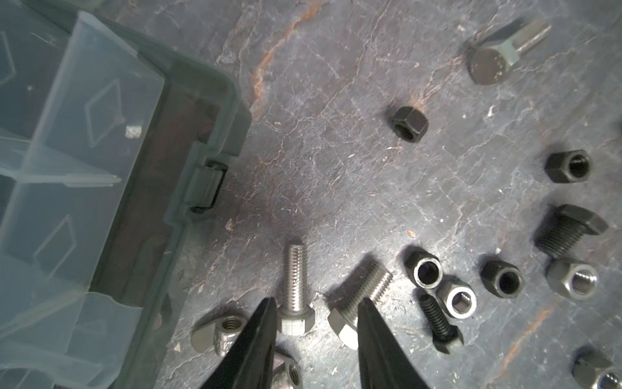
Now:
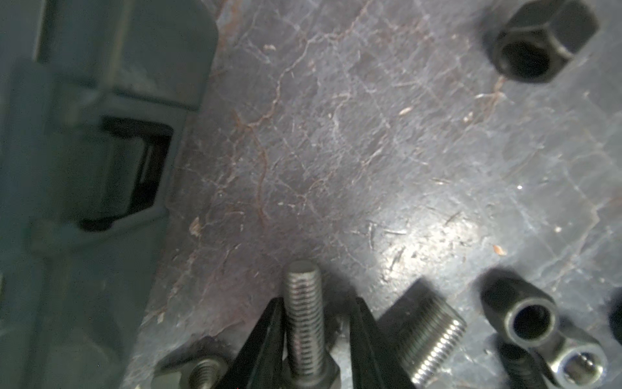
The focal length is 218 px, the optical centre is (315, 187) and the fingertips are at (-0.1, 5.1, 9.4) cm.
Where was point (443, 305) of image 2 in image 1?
[379, 266]
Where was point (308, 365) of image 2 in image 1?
[295, 301]
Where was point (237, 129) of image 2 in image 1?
[258, 166]
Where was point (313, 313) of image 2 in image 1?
[301, 271]
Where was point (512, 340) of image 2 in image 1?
[421, 287]
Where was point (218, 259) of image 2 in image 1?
[242, 245]
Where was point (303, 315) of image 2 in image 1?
[296, 272]
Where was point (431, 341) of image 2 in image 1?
[372, 286]
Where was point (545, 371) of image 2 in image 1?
[443, 307]
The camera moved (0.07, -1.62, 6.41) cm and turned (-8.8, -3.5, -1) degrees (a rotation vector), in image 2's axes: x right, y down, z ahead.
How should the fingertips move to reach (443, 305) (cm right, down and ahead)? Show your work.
In image 1: (379, 266)
Lens distortion: small
Corrected for the turn = (379, 266) rotated by (8.8, 3.5, 1) degrees = (390, 232)
Shift in y = 232 − 305 = -73 px
Pixels from centre = 232 − 187 = 45 px
Depth = (focal length × move down − pixels from centre × move ahead) / shift = (218 × (-1.62) − 45 × 6.41) / (-73) = (-353.16 − 288.45) / (-73) = -641.61 / (-73) = 8.8 cm
Right of the camera ≈ 5.2 cm
Down from the camera ≈ 4.5 cm
From the fingertips = (right, down, depth) − fingertips = (5.2, 4.5, 8.8) − (-0.1, 5.1, 9.4) = (5.3, -0.6, -0.6) cm
Would the fingertips close on that exact spot? no
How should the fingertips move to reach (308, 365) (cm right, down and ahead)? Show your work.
In image 1: (295, 301)
Lens distortion: small
Corrected for the turn = (295, 301) rotated by (8.8, 3.5, 1) degrees = (308, 261)
Shift in y = 261 − 365 = -104 px
Pixels from centre = 261 − 187 = 74 px
Depth = (focal length × move down − pixels from centre × move ahead) / shift = (218 × (-1.62) − 74 × 6.41) / (-104) = (-353.16 − 474.34) / (-104) = -827.5 / (-104) = 8.0 cm
Right of the camera ≈ -0.3 cm
Down from the camera ≈ 6.1 cm
From the fingertips = (right, down, depth) − fingertips = (-0.3, 6.1, 8.0) − (-0.1, 5.1, 9.4) = (-0.2, 1.0, -1.4) cm
Would the fingertips close on that exact spot? yes
